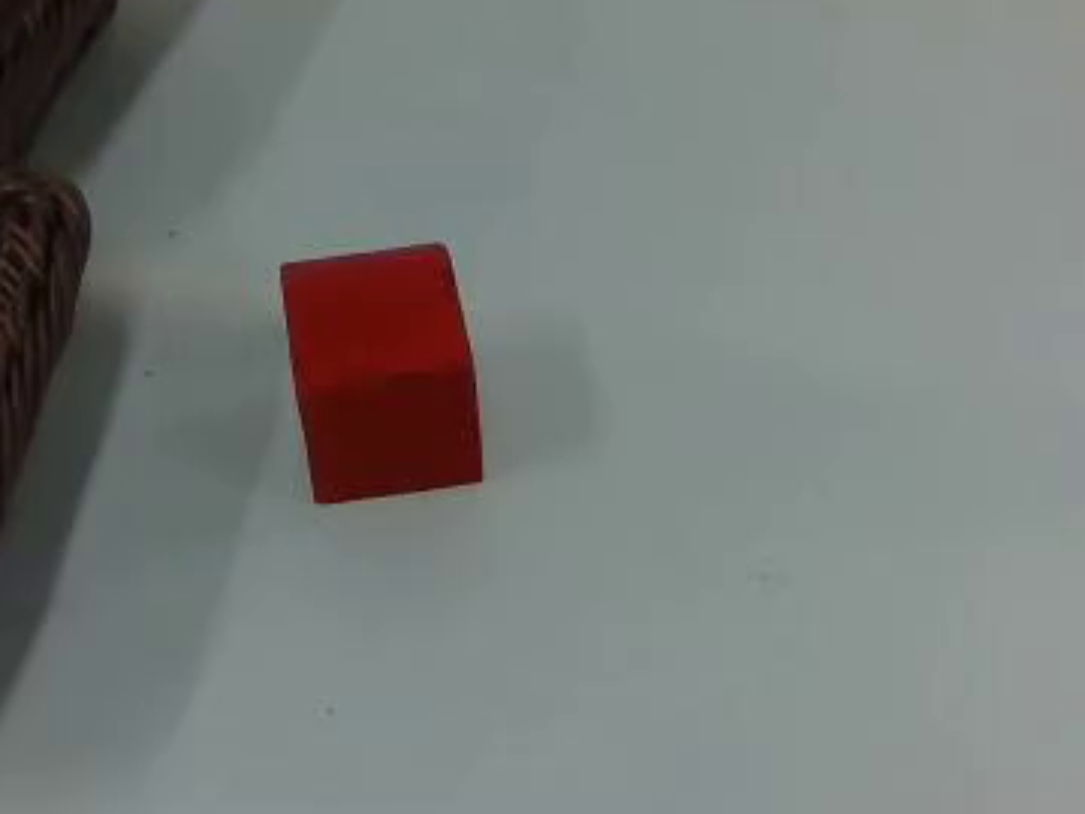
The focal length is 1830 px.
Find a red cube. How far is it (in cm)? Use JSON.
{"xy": [384, 375], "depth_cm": 47.7}
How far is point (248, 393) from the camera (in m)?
0.55
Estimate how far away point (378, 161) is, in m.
0.61
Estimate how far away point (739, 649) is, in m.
0.47
